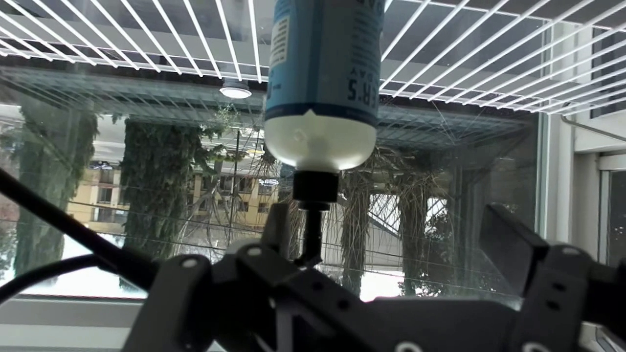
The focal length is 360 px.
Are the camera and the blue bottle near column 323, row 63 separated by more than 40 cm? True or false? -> false
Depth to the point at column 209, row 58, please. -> 40.4 cm
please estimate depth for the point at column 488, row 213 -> 15.4 cm
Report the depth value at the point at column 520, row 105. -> 49.3 cm
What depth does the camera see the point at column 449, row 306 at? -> 9.3 cm
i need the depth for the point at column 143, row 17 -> 33.3 cm
